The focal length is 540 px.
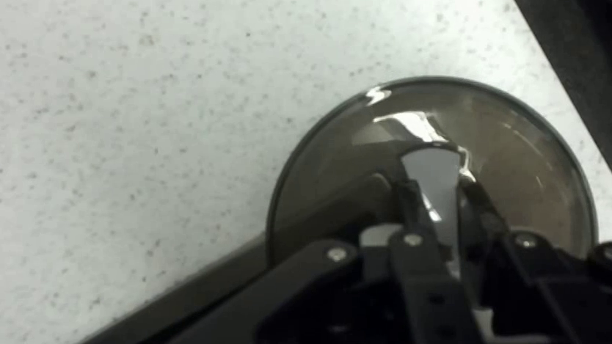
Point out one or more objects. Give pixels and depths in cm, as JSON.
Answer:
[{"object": "white speckled worktop", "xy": [158, 67], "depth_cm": 19.0}, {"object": "silvery handle", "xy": [434, 167], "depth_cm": 16.8}]

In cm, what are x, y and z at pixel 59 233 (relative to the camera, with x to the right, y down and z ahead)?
(-8.9, 2.2, 20.2)

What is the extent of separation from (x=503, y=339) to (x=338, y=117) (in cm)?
9.5

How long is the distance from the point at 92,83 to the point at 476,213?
0.138 meters

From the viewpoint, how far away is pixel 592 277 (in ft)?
0.383

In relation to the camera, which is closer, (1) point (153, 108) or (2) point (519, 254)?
(2) point (519, 254)

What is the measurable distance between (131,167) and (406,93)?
101 mm

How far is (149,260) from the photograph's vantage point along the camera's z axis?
20.1cm

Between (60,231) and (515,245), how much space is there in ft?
0.520

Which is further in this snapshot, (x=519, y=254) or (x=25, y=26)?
(x=25, y=26)

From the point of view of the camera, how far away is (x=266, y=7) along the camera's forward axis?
0.183 m

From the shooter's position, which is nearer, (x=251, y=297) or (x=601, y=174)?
(x=251, y=297)

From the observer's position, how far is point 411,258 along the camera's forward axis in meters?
0.119

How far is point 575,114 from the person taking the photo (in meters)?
0.178

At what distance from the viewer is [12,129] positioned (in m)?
0.198

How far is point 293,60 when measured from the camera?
0.185 metres

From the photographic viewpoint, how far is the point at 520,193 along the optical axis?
0.171m

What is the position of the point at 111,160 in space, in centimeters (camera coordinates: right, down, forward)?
(-6.9, -0.4, 19.6)
